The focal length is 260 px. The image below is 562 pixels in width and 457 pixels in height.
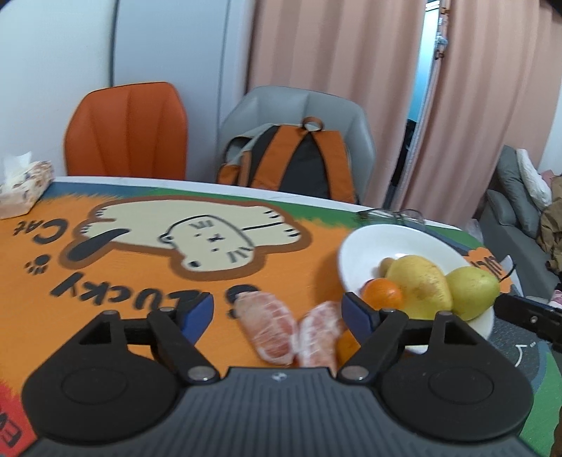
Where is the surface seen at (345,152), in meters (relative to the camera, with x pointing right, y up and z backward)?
(0.179, 0.221, -0.662)

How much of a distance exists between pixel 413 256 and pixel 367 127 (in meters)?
0.586

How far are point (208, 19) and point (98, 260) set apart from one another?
921 mm

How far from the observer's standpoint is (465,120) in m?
1.235

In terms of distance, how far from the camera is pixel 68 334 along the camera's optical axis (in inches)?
6.91

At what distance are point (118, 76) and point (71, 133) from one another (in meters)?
0.325

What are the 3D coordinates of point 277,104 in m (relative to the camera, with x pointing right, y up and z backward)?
(-0.004, 0.408, -0.747)

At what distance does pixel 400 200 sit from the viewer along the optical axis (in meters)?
1.582

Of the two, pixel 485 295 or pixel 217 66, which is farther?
pixel 217 66

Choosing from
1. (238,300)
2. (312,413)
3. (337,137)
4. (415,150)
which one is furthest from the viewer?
(415,150)

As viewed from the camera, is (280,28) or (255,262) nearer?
(255,262)

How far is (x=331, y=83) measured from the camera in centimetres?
123.2

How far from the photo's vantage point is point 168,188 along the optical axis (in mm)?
419

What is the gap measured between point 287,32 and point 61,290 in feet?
4.721

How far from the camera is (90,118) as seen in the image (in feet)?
2.259

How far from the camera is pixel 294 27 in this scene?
41.29 inches

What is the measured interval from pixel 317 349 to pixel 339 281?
110 millimetres

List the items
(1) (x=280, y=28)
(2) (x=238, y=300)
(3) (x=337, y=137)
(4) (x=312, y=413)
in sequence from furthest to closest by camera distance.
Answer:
(1) (x=280, y=28) > (3) (x=337, y=137) > (2) (x=238, y=300) > (4) (x=312, y=413)

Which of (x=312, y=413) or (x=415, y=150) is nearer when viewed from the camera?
(x=312, y=413)

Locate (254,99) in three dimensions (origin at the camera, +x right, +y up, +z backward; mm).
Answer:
(-74, 423, -737)

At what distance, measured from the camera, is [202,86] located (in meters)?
0.842

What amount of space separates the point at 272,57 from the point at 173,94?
652 mm

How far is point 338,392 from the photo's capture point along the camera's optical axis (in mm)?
53
